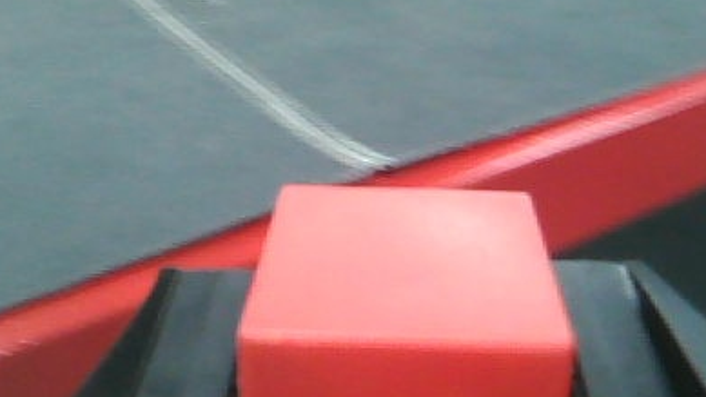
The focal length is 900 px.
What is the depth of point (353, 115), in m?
0.757
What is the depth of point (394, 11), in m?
1.000
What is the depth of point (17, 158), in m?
0.693
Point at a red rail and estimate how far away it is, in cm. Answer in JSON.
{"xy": [683, 127], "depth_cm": 77.7}
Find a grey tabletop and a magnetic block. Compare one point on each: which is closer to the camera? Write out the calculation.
Grey tabletop: at (28, 113), depth: about 76.9 cm
Magnetic block: at (405, 339), depth: about 8.7 cm
Compare the depths: 8.7 < 76.9
Closer to the camera: magnetic block
